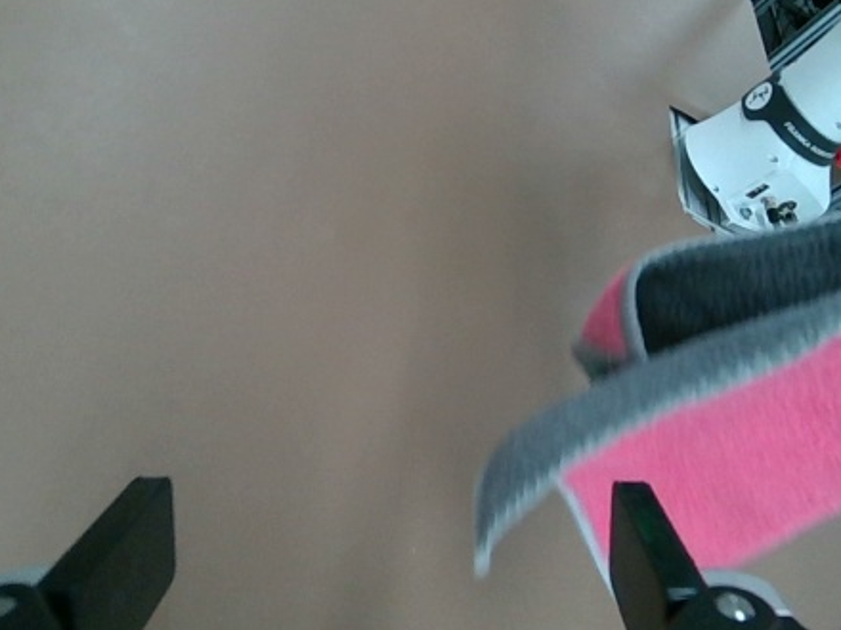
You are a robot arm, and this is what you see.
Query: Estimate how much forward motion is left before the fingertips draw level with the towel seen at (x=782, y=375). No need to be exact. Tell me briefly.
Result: 6 centimeters more.
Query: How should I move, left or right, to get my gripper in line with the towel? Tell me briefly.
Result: Easy: right.
